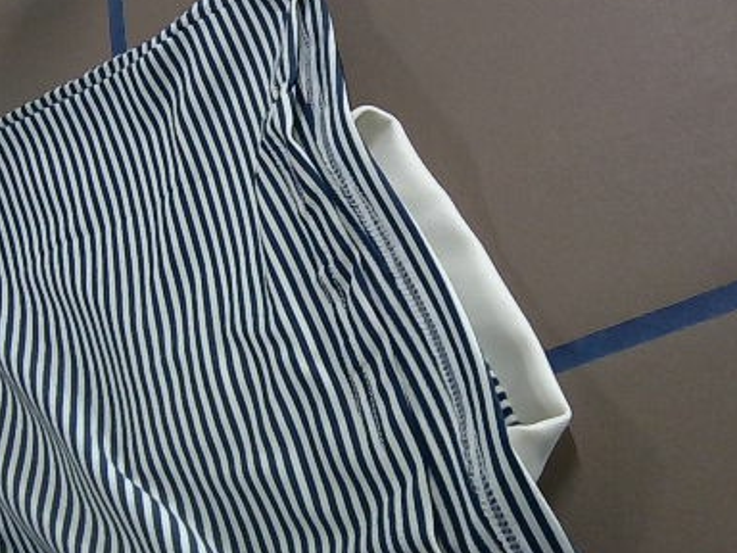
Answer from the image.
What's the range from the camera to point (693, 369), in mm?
Approximately 301 mm.

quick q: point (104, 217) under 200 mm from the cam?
No.

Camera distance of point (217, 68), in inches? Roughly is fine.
Approximately 18 in.

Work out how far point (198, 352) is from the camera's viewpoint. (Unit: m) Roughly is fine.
Approximately 0.39 m.

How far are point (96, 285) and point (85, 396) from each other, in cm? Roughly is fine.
Approximately 5 cm.

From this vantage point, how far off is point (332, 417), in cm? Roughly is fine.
Approximately 35 cm.

